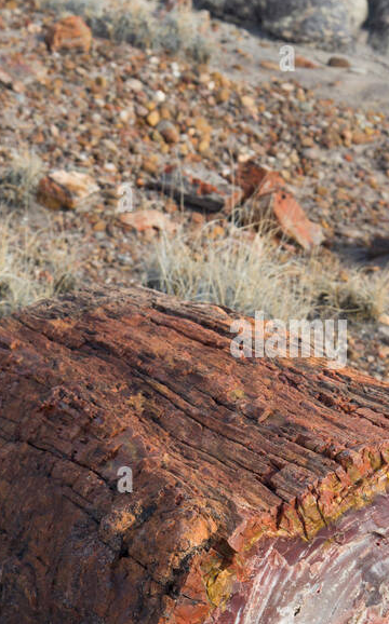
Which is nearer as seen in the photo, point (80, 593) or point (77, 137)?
point (80, 593)

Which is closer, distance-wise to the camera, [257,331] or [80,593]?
[80,593]

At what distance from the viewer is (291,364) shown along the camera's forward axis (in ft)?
7.84

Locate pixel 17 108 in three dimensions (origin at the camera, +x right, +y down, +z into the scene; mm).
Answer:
(-1090, -1261, 6790)

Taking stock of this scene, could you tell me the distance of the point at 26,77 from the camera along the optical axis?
23.3 ft

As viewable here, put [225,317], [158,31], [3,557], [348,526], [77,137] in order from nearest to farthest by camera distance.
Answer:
[348,526] < [3,557] < [225,317] < [77,137] < [158,31]

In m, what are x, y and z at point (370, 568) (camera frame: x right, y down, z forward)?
(0.32, 0.47, 1.86)

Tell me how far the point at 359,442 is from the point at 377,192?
4.83m

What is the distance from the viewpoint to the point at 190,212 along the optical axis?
232 inches

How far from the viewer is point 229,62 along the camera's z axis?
8270 mm

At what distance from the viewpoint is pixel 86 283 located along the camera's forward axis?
4.99 meters

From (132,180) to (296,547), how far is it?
4.56 m

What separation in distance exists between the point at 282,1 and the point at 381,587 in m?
7.91

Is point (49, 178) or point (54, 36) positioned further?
point (54, 36)

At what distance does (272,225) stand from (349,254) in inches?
19.1

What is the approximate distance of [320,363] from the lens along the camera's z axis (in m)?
2.42

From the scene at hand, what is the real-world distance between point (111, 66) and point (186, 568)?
6.12 m

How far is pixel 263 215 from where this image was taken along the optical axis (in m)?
5.59

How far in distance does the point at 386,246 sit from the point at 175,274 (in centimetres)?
148

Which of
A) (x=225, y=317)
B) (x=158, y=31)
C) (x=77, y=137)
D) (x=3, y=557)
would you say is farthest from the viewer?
(x=158, y=31)

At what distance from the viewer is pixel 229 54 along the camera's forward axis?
8402 millimetres

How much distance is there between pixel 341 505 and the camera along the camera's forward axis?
5.96 feet

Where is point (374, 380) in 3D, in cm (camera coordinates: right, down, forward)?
(41, 15, 234)
